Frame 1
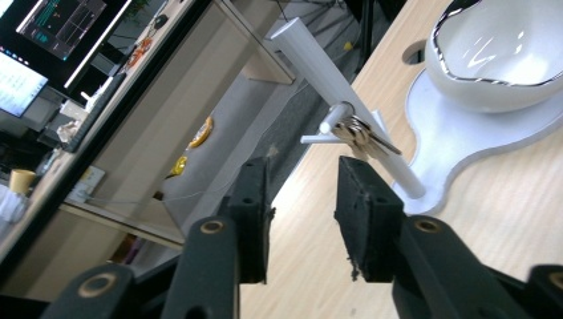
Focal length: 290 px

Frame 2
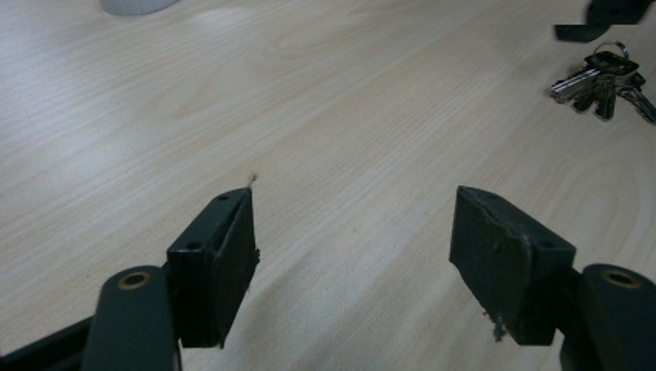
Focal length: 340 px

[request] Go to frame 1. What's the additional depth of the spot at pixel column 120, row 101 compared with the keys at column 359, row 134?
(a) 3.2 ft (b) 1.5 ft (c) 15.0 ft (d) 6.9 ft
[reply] (a) 3.2 ft
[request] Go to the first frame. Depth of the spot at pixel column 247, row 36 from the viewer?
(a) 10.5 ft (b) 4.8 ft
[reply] (b) 4.8 ft
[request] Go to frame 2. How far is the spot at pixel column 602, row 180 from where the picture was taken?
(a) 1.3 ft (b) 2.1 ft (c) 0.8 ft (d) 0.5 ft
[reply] (d) 0.5 ft
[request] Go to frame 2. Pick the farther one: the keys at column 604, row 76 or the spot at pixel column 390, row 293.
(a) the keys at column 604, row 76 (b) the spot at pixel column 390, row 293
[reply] (a) the keys at column 604, row 76
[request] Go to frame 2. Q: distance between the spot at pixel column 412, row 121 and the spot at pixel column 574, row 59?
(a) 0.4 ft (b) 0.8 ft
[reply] (a) 0.4 ft
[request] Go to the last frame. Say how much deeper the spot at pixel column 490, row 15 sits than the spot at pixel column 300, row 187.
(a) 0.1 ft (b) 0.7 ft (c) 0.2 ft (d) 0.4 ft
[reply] (d) 0.4 ft
